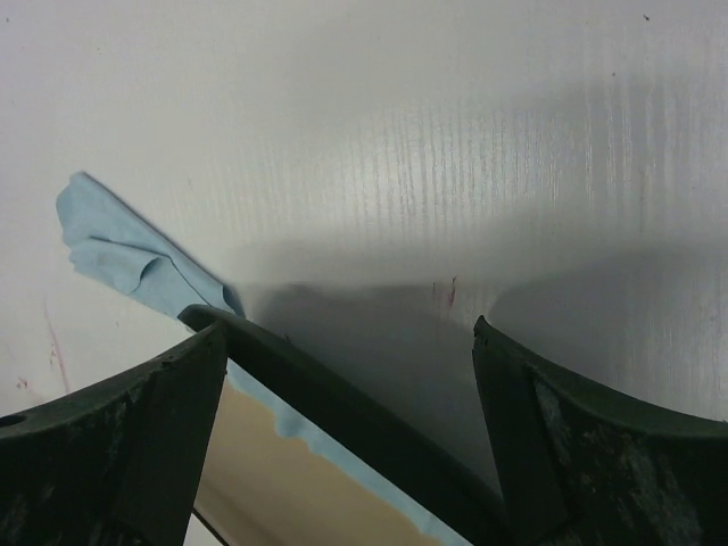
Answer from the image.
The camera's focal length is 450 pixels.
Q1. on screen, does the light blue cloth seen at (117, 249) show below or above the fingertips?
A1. above

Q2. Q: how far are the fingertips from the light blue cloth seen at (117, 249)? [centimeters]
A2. 16.5 cm

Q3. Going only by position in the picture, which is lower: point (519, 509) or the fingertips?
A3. point (519, 509)

